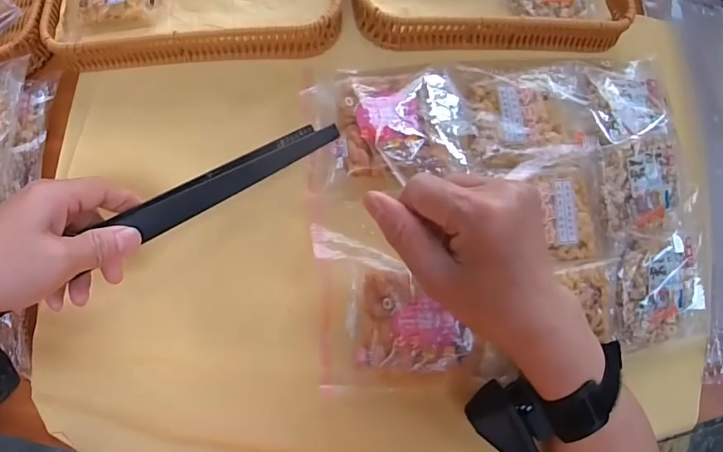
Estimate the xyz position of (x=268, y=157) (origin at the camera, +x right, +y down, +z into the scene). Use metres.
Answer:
(-0.059, -0.043, 0.318)

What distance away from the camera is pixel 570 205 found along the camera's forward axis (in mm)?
345

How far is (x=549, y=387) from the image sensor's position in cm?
27.1

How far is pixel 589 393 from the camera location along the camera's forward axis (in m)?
0.266

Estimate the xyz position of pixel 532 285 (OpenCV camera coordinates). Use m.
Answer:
(0.091, 0.032, 0.257)

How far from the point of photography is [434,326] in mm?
325

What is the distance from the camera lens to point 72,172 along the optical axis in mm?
339

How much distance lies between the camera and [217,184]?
11.91 inches

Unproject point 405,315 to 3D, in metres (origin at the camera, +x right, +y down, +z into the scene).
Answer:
(0.029, 0.057, 0.324)

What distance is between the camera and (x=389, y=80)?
36.1cm

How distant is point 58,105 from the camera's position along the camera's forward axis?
0.358m

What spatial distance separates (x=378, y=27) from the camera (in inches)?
14.14
